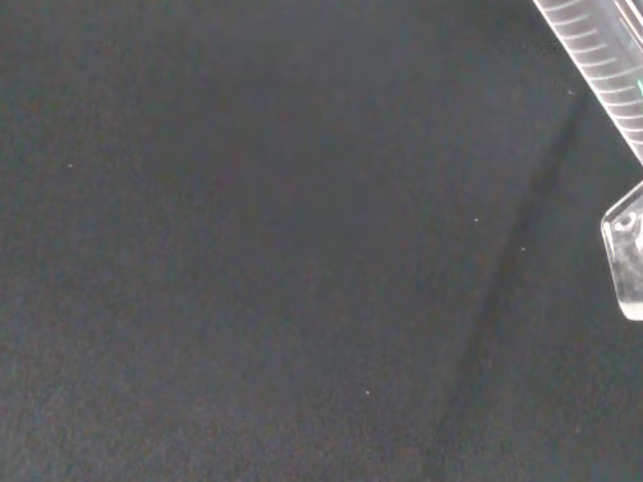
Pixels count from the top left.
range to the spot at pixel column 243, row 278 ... 10.2 in
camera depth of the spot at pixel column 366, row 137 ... 10.6 in
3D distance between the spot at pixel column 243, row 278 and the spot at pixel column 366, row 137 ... 2.5 in
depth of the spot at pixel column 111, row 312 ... 10.0 in
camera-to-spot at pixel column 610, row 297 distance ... 10.6 in
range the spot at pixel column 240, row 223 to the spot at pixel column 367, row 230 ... 1.7 in
